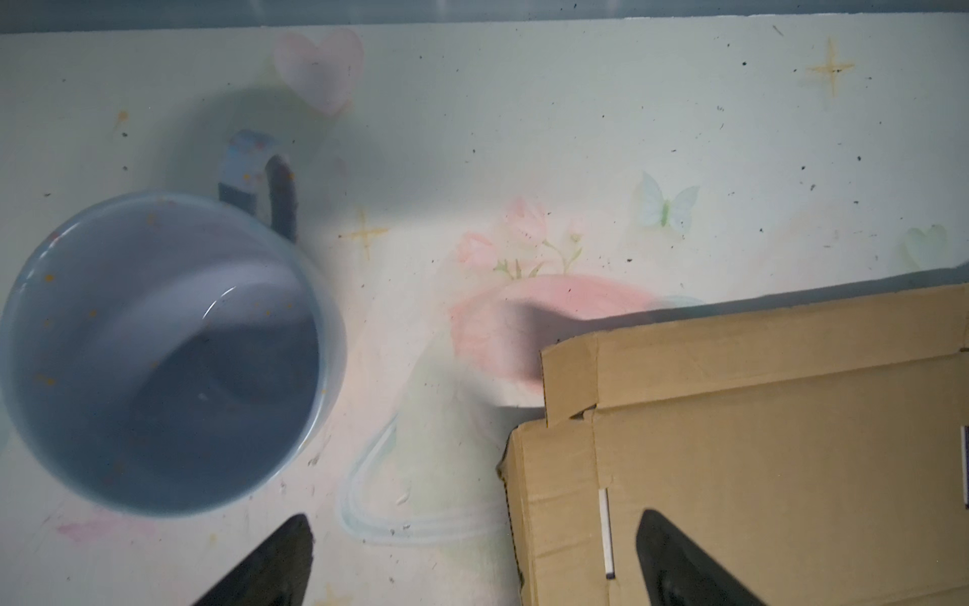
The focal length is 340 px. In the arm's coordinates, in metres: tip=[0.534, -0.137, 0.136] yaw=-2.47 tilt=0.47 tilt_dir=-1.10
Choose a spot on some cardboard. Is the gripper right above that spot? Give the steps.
Cardboard: pixel (775, 425)
Going straight down, the gripper lands at: (453, 407)
Offset right in the image ≈ 0.222 m
Offset up in the image ≈ -0.016 m
Image right, in the arm's axes = (cos(yaw), sin(yaw)) = (cos(-2.47), sin(-2.47)) = (-0.783, -0.622)
Image up, in the arm's axes = (-sin(yaw), cos(yaw)) = (0.622, -0.783)
Move = offset right * image right + offset up * image up = 0.222 * (-0.783, -0.622) + (-0.016) * (0.622, -0.783) = (-0.184, -0.126) m
New position = tip + move = (0.534, -0.137) + (-0.184, -0.126) = (0.350, -0.263) m
Distance to move = sqrt((-0.184)^2 + (-0.126)^2) = 0.223 m
Lined up (within 0.02 m)? 0.223 >= 0.02, so no
